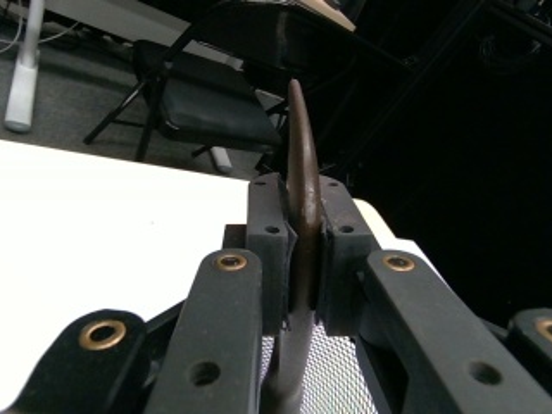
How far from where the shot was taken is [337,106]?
52.91 inches

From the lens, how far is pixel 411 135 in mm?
1308

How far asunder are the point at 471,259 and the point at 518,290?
145 millimetres

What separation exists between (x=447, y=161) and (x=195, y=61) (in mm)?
857

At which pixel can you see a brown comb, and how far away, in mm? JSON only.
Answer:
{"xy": [301, 173], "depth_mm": 94}

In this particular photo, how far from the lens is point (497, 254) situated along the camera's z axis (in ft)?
3.526

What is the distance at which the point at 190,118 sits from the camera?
92.2 cm

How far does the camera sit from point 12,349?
0.651 ft

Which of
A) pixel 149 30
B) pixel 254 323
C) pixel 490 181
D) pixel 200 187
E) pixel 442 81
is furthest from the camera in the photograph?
pixel 149 30

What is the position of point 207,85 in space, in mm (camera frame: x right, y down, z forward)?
(-199, -354, 1085)

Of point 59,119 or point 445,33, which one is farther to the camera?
point 59,119

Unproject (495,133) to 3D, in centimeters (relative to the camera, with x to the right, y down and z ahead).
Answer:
(64.2, -21.4, 110.0)

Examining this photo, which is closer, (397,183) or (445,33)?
(445,33)

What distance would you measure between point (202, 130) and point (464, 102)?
0.818 m

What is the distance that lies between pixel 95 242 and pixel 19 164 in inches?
4.20

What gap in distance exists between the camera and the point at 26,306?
0.711ft

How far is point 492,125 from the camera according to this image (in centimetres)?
111.0

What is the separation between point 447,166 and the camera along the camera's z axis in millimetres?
1209
